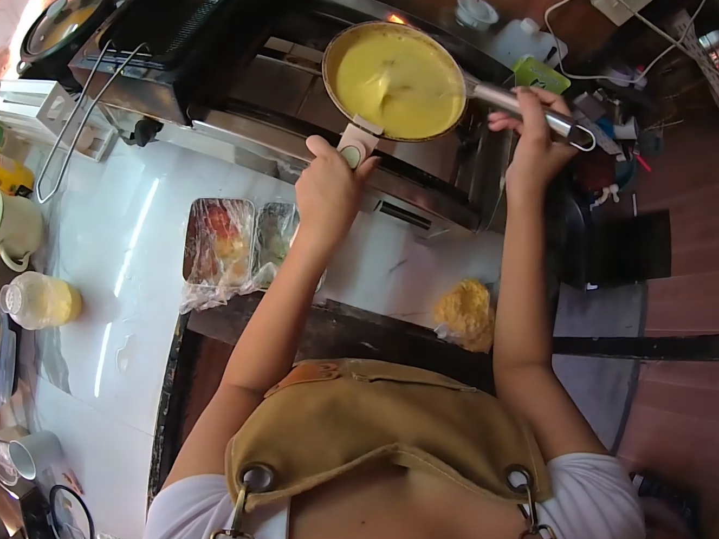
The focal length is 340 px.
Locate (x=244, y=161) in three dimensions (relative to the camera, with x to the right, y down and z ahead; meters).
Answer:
(-0.197, -0.186, 0.532)

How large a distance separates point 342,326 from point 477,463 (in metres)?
0.36

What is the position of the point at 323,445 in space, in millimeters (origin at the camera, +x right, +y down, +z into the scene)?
(-24, 120, 204)

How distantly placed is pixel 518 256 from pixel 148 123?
1.795ft

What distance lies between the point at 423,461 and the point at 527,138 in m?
0.27

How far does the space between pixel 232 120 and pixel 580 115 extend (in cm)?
79.0

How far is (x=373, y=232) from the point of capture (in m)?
0.56

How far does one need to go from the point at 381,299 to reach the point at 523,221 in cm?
30.6

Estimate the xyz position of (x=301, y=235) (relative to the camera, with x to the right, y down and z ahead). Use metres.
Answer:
(-0.059, -0.034, 0.338)

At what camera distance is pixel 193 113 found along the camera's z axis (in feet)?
1.21

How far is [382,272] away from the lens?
0.56m

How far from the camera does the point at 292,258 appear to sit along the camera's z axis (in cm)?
33.2

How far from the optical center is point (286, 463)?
187 mm

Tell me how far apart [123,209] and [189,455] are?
18.03 inches

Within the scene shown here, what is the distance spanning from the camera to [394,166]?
0.44 metres

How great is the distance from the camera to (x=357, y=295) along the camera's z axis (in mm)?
548

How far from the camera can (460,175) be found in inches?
21.94

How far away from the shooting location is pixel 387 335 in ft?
1.82
